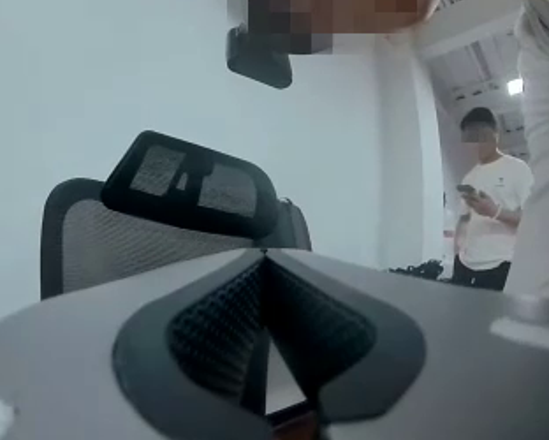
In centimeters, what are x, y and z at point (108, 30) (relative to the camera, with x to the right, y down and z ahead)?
(-59.0, -64.3, 65.6)

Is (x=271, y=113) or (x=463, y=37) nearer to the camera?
(x=271, y=113)

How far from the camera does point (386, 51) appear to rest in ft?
6.612

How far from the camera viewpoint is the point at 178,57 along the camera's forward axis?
86.4 cm

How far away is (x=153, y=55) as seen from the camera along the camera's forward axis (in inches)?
31.25

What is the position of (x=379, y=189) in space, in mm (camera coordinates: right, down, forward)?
(755, -193, 1913)

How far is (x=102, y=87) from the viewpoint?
68.8 centimetres

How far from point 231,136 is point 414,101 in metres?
1.684

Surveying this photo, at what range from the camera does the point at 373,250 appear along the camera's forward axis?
1875mm

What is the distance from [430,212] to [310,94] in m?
1.284

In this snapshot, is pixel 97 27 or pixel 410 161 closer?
pixel 97 27

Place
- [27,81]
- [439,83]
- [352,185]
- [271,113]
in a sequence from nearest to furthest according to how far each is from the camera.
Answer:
[27,81], [271,113], [352,185], [439,83]

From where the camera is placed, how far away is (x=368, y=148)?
182.4 centimetres

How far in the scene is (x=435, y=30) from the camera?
1942mm

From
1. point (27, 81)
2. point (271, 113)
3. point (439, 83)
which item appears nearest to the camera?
point (27, 81)

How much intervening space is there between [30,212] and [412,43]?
3.022 meters

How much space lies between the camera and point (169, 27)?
818mm

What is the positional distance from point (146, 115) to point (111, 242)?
1.810 feet

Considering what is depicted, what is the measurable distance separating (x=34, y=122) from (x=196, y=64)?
26.12 inches

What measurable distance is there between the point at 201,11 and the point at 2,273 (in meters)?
1.279

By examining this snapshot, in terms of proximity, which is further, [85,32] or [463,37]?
[463,37]

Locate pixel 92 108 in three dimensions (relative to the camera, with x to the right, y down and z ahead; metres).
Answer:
(-0.589, -0.330, 0.677)

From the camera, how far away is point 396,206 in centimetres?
197.0
